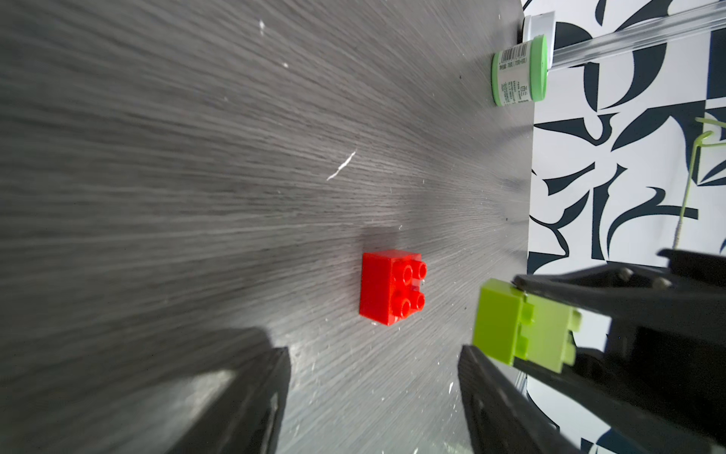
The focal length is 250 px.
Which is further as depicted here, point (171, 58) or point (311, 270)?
point (311, 270)

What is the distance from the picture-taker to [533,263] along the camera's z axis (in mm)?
658

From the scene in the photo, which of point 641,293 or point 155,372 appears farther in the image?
point 641,293

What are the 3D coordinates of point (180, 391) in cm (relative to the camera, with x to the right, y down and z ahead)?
(-5.3, 4.5, 7.2)

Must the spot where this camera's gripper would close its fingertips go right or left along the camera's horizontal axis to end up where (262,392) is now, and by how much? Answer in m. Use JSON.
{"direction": "left", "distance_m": 0.032}

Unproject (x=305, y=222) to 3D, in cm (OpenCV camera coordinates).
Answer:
(-2.5, 0.1, 10.3)

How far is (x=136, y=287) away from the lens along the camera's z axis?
6.3 centimetres

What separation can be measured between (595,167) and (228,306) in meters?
0.780

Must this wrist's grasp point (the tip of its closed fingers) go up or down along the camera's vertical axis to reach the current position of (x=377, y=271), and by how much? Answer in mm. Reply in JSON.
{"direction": "up", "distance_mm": 27}

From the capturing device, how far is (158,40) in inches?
2.55

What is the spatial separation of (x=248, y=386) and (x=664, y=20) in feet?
2.905

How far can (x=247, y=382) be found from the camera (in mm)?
76

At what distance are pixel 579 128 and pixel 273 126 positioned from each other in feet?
2.517

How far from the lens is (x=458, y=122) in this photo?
230 millimetres

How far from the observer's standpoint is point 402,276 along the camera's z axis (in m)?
0.123

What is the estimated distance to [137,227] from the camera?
0.207ft

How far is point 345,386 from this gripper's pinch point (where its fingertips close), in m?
0.043

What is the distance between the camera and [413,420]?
0.616 ft

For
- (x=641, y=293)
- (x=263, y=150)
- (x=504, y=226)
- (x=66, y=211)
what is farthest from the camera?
(x=504, y=226)

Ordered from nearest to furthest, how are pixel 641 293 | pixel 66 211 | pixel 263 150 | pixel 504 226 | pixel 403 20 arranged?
pixel 66 211 → pixel 263 150 → pixel 641 293 → pixel 403 20 → pixel 504 226

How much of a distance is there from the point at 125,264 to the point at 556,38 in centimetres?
82.9

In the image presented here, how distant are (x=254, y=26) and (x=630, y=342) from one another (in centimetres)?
23.0

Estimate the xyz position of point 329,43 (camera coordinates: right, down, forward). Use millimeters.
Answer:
(-16, -71, 108)

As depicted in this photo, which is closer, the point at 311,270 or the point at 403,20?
the point at 311,270

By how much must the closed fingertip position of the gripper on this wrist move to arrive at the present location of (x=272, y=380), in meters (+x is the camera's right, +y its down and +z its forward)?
(-0.031, -0.001, -0.012)

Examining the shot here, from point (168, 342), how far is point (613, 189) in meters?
0.797

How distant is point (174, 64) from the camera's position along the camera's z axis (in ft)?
0.221
